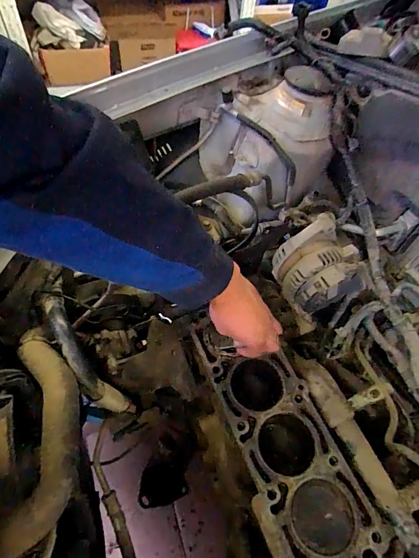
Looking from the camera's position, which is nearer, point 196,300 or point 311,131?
point 196,300

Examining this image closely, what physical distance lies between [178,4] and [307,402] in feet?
9.112

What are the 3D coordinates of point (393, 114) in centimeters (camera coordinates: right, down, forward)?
(32.3, -28.9, 57.5)

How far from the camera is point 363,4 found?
74.9cm

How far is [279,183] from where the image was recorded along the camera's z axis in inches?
26.01

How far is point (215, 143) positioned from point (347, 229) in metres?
0.343

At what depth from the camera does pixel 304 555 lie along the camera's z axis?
40.9 cm

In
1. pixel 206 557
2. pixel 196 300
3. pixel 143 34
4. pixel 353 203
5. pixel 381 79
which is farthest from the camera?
pixel 143 34

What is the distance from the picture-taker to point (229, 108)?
647 millimetres

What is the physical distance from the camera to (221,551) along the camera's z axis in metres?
0.889

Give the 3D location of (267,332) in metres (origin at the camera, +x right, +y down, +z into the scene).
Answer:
(0.085, 0.080, 0.484)

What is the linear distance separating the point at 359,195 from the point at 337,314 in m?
0.252

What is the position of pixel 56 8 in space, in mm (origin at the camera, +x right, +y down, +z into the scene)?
(-830, -1467, 1775)

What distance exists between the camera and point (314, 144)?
62.0 centimetres

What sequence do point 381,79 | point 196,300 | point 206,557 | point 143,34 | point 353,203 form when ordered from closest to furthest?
point 196,300, point 381,79, point 353,203, point 206,557, point 143,34

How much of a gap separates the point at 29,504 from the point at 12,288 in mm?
347

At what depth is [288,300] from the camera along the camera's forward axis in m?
0.679

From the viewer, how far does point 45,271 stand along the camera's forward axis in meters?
0.609

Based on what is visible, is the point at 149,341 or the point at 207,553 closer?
the point at 149,341

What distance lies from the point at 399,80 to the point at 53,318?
26.91 inches

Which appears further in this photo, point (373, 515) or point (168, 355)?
point (168, 355)

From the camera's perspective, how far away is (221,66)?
64.4 centimetres

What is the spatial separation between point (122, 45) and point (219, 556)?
2.817 metres
